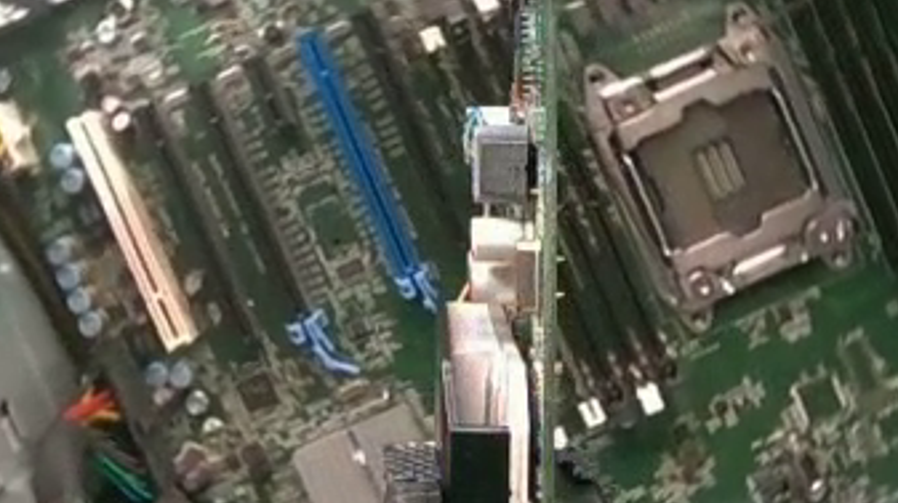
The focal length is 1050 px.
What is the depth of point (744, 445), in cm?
37.7
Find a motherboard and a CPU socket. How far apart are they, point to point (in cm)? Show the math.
Motherboard: at (808, 344), depth ≈ 37.7 cm
CPU socket: at (715, 150), depth ≈ 37.4 cm
Gap in the image plane ≈ 7.8 cm
Depth gap = 37.7 - 37.4 = 0.3 cm
Total distance = √(gap in the image plane² + depth gap²) = √(7.8² + 0.3²) = 7.8 cm
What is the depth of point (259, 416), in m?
0.371
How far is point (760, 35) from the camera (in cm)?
37.0
